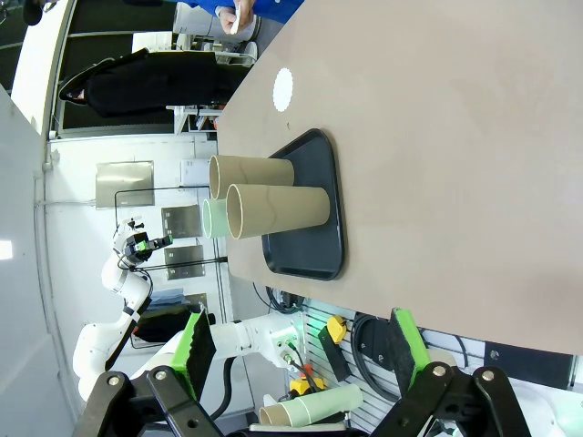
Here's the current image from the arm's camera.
Of the spot at pixel (395, 196) and the spot at pixel (74, 31), the one farther from the camera is the spot at pixel (74, 31).
The spot at pixel (552, 49) lies at roughly 0.19 metres from the camera.
The z-distance from the camera to the spot at pixel (207, 170) is 4.28 metres.
In the real scene, the spot at pixel (240, 405) and the spot at pixel (74, 31) are separated by 6.10 metres, point to point.
Compared with the spot at pixel (252, 299), the spot at pixel (240, 405) is farther from the lens by 0.71 metres.
